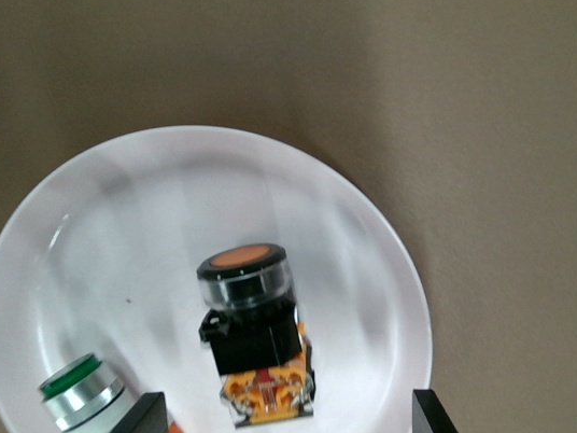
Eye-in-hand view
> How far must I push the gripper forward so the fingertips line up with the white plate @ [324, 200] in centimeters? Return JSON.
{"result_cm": 1}
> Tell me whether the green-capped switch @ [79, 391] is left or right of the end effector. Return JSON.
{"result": "left"}
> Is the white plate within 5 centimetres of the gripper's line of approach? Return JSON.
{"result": false}
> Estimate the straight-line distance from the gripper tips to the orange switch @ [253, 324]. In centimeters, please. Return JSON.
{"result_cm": 3}
